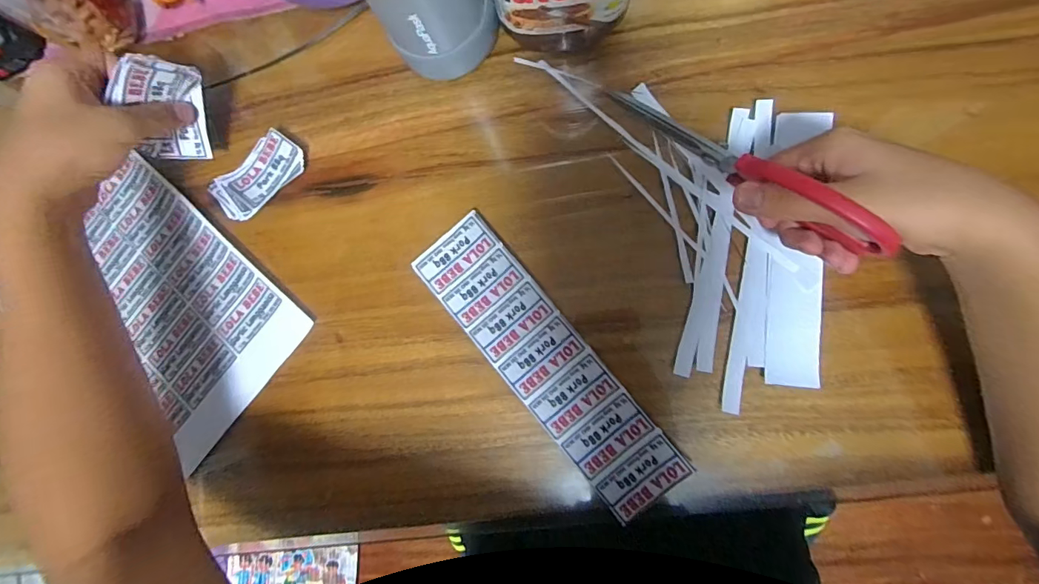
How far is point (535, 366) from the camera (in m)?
0.369
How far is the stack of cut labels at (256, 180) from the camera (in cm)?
41.9
